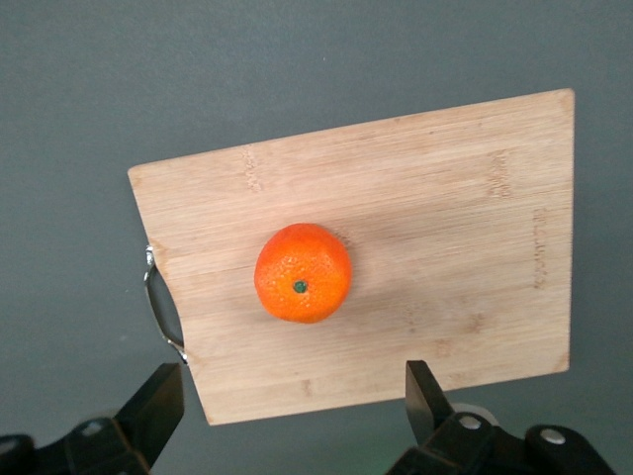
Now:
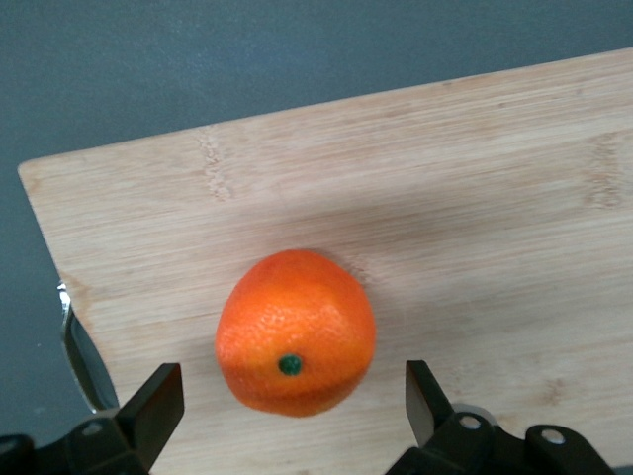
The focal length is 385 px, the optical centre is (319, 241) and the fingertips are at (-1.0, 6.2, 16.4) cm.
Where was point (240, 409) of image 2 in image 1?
[264, 332]
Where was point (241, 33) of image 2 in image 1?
[268, 86]
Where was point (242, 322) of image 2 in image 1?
[272, 261]
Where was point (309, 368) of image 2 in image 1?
[310, 288]
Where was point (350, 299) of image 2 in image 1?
[336, 249]
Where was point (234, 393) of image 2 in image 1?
[265, 307]
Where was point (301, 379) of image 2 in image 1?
[306, 295]
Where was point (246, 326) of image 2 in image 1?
[274, 263]
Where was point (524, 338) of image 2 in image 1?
[454, 285]
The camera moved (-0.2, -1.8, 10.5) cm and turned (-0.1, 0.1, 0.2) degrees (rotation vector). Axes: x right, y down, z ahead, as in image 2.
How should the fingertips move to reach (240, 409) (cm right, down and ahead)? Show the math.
Same point in image 1: (264, 332)
Lens distortion: small
With the camera's turn undone = (264, 332) rotated by (0.1, -0.1, -0.2) degrees = (264, 332)
Shift in y = 332 − 409 = -77 px
Pixels from centre = 332 − 241 = 91 px
Depth = (focal length × move down − pixels from centre × move ahead) / shift = (385 × (-1.8) − 91 × 10.5) / (-77) = (-693 − 955.5) / (-77) = -1648.5 / (-77) = 21.4 cm
Right of the camera = (x − centre x) × depth / focal length = (240 − 319) × 21.4 / 385 = -4.4 cm
Down from the camera = (y − centre y) × depth / focal length = (409 − 241) × 21.4 / 385 = 9.3 cm
Offset = (right, down, depth) − fingertips = (-4.4, 9.3, 21.4) − (-1.0, 6.2, 16.4) = (-3.4, 3.1, 5.0) cm
Between the fingers? no
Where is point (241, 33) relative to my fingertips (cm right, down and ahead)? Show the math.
Same point in image 1: (268, 86)
Lens distortion: small
With the camera's turn undone = (268, 86) rotated by (0.1, -0.1, -0.2) degrees = (267, 85)
Shift in y = 85 − 33 = 52 px
Pixels from centre = 85 − 241 = -156 px
Depth = (focal length × move down − pixels from centre × move ahead) / shift = (385 × (-1.8) − (-156) × 10.5) / 52 = (-693 − (-1638)) / 52 = 945 / 52 = 18.2 cm
Right of the camera ≈ -3.7 cm
Down from the camera ≈ -10.0 cm
Offset = (right, down, depth) − fingertips = (-3.7, -10.0, 18.2) − (-1.0, 6.2, 16.4) = (-2.7, -16.2, 1.8) cm
Between the fingers? no
